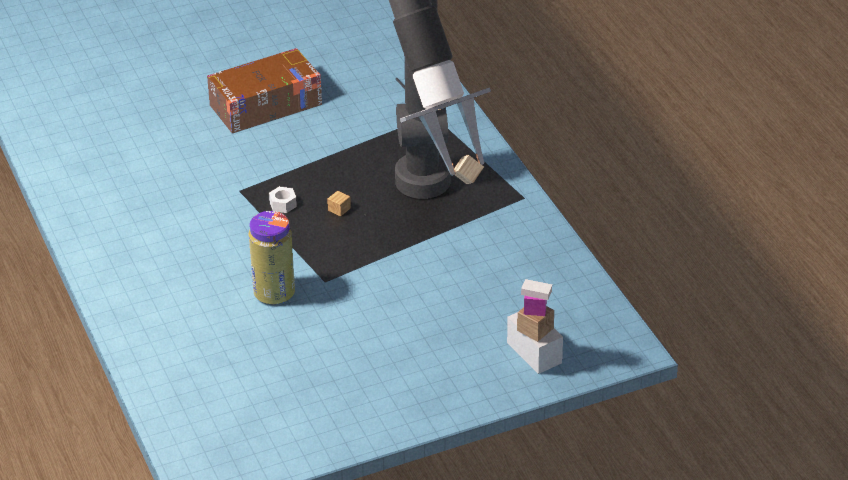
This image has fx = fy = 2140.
Operator: Estimate depth: the cube at (339, 203). Measure in m.
Robot: Approx. 3.38 m.
Operator: How far is the block at (535, 350) from me, looking through this camera in m?
Robot: Approx. 3.09 m.
Operator: What's the difference between how far the spot at (146, 469) is and how far the spot at (534, 346) is from the camera in m?
Robot: Approx. 1.20 m.
Operator: Report the depth value at the nut at (282, 199). Measure in m.
Robot: Approx. 3.43 m.
Operator: Work out how far the spot at (89, 330) is from the camera's viewpoint. Measure in m.
Robot: Approx. 3.20 m.
Operator: As seen in the photo, which lies farther from the camera: the spot at (256, 99) or the spot at (545, 310)?
Robot: The spot at (256, 99).
Operator: What is the Euclidean distance between the nut at (282, 199) and the block at (535, 350) in m?
Robot: Approx. 0.56 m.
